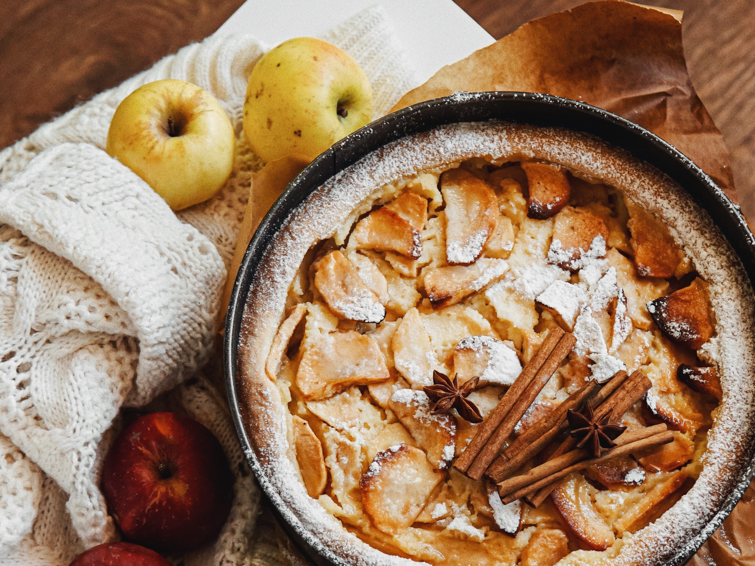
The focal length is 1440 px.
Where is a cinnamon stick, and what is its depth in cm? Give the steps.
Pixel: (582, 456)
Edges: (500, 492), (669, 431)
Size in the image = √((669 - 500)² + (492 - 431)²) = 180 px
Physical size ≈ 8.2 cm
Distance = focal length × physical size / size in the image = 1440 × 8.2 / 180 = 65.6 cm
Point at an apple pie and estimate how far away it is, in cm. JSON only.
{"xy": [503, 368], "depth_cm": 66.9}
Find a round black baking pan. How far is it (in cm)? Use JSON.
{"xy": [532, 118], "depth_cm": 70.4}
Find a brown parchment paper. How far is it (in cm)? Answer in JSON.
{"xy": [751, 544], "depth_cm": 69.4}
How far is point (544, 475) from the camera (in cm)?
65.1
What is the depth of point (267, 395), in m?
0.661
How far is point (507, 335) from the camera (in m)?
0.685
